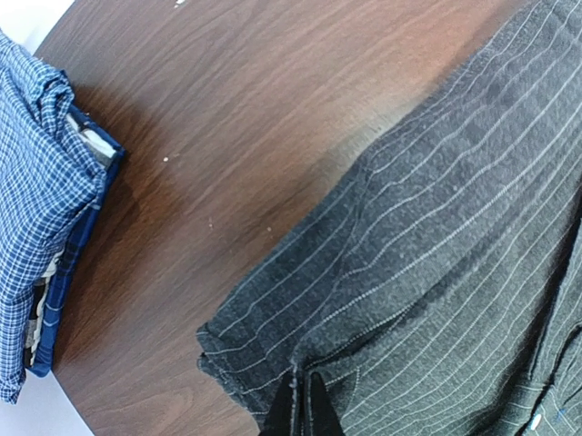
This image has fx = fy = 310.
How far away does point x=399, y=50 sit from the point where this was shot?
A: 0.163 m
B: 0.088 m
A: 0.163 m
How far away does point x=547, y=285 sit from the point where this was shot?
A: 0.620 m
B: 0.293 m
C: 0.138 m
C: 0.138 m
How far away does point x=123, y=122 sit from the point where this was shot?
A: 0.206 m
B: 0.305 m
A: 0.206 m
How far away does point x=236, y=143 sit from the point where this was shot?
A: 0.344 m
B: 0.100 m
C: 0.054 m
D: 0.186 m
D: 0.186 m
